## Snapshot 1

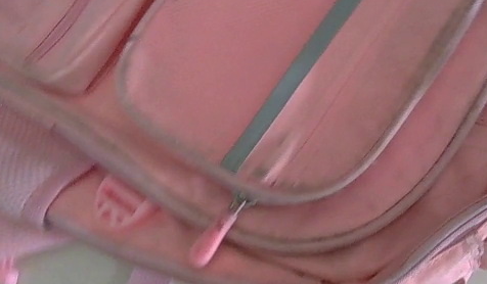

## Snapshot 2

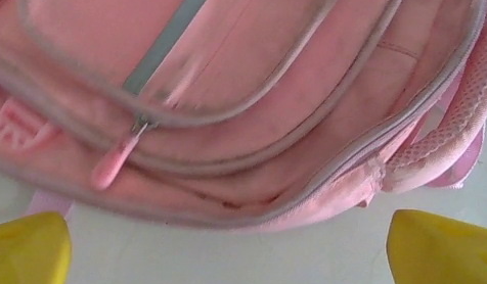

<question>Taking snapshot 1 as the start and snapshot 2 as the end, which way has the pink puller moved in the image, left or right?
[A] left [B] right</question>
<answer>A</answer>
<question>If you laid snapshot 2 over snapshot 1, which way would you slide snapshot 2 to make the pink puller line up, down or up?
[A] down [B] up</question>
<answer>A</answer>
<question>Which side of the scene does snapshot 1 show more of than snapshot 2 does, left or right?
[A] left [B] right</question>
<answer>A</answer>
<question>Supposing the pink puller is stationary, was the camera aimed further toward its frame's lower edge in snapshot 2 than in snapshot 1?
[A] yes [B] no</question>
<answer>A</answer>
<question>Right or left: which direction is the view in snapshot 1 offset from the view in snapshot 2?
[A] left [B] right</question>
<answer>A</answer>
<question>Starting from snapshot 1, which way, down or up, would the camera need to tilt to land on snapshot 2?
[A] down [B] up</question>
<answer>A</answer>
